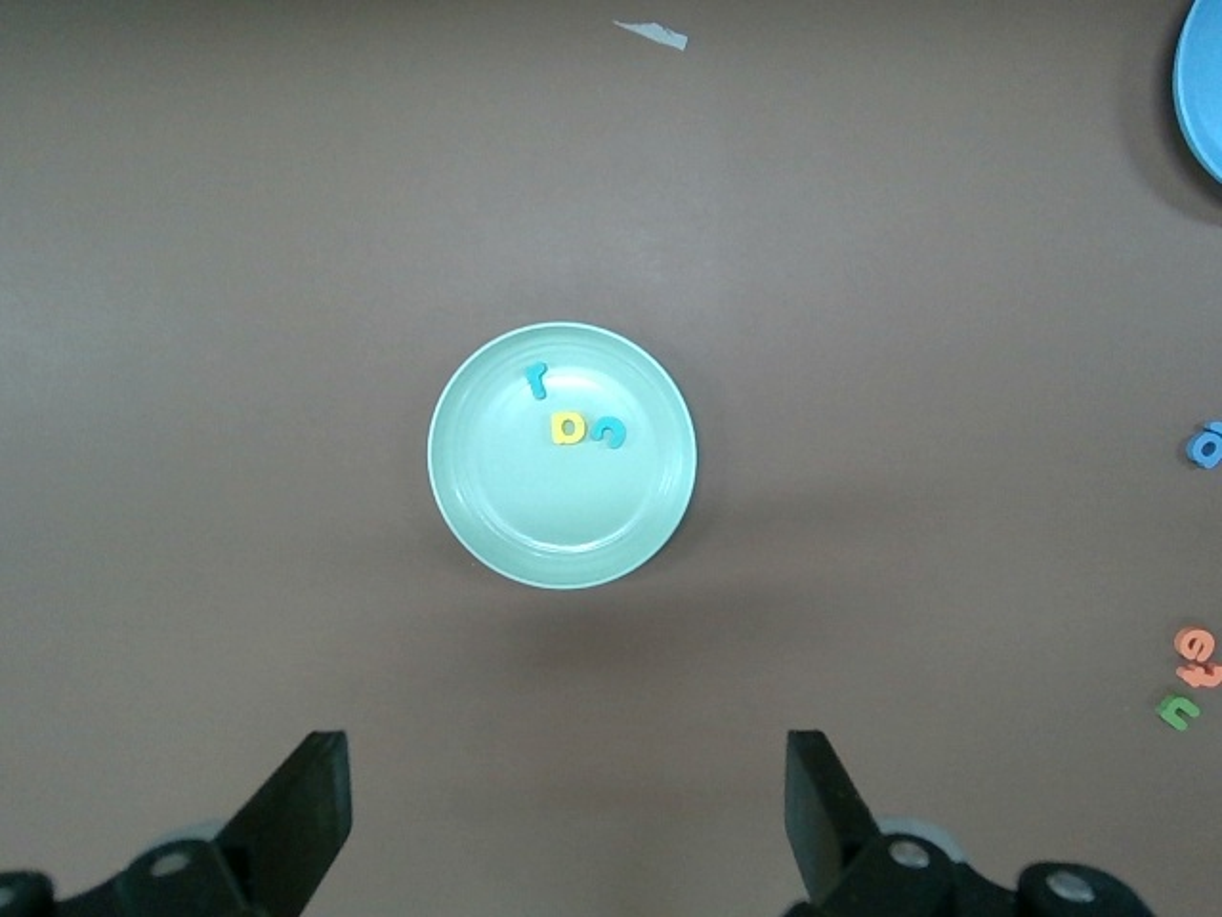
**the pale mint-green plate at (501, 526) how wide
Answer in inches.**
7.8 in

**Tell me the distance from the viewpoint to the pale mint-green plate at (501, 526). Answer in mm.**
569 mm

